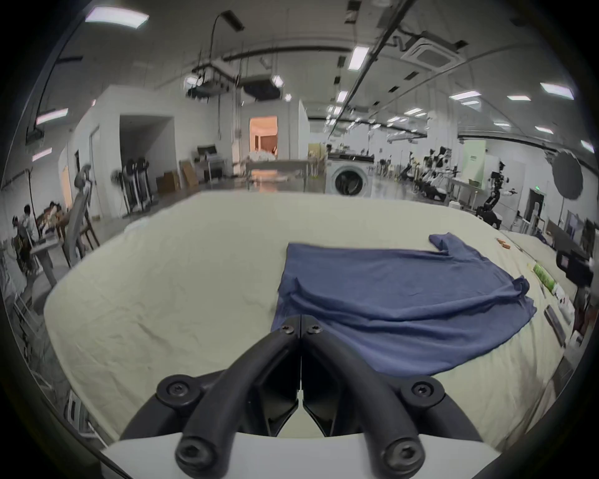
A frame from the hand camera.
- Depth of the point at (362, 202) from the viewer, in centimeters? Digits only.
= 89.7
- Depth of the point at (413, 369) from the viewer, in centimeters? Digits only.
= 17.0
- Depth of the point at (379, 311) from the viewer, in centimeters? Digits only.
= 26.7
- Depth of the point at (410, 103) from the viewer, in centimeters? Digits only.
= 537.4
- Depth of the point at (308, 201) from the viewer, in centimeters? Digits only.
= 86.1
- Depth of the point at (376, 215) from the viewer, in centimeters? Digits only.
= 72.0
